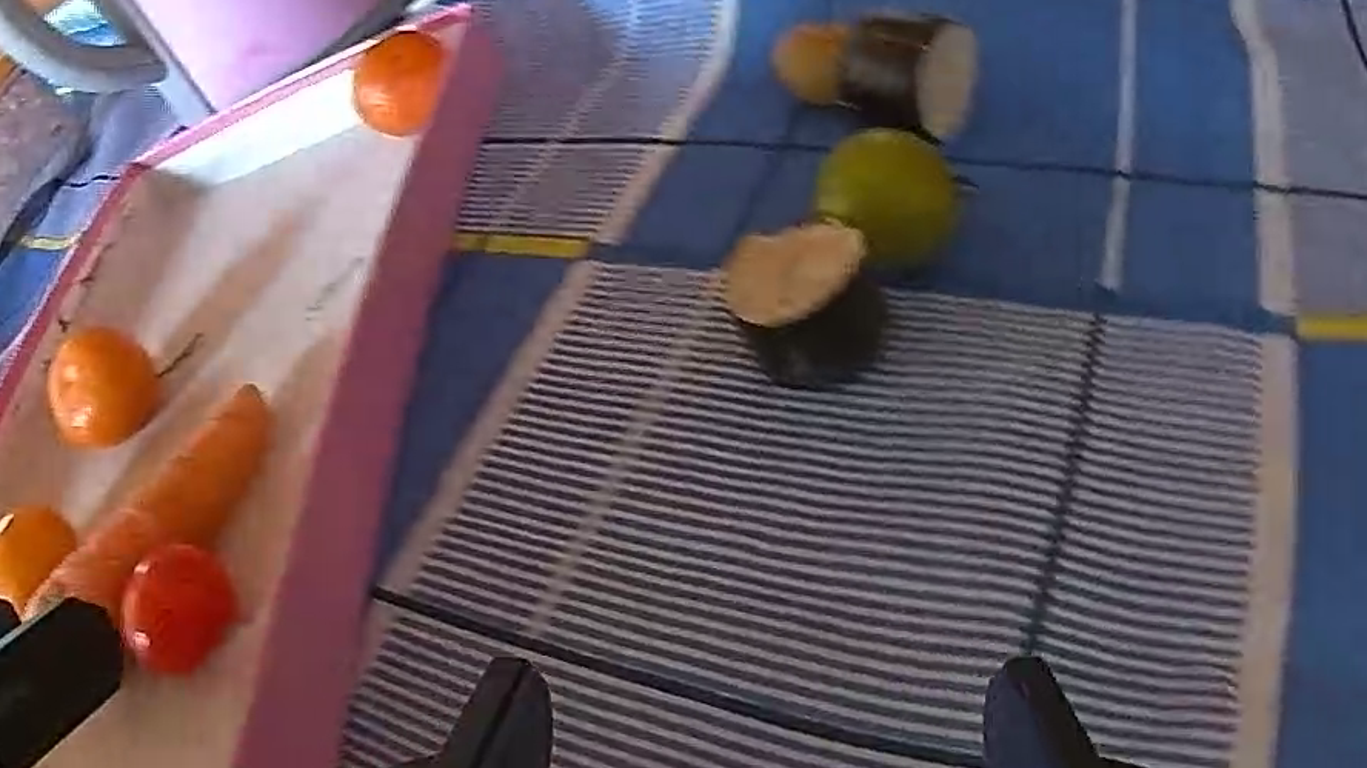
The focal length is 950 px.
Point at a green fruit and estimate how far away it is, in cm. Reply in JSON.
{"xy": [887, 194], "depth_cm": 20.3}
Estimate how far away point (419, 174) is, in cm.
24.9
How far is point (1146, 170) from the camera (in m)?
0.222
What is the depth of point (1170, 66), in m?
0.242
